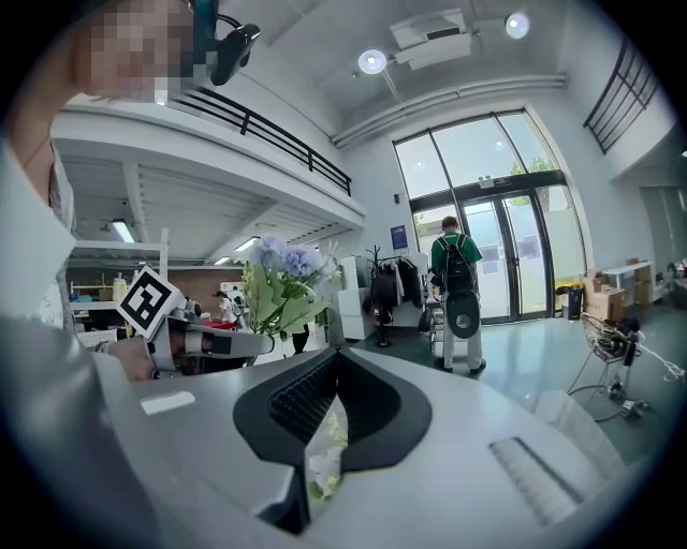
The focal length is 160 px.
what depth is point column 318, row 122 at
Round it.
~3.0 metres
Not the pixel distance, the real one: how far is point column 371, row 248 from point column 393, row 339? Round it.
~1.9 metres
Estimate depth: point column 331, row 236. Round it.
~4.0 metres
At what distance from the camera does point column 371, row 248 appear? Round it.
~3.4 metres
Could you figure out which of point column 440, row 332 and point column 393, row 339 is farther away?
point column 393, row 339
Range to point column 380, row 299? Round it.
~2.5 metres
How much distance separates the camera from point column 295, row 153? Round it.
~2.4 metres
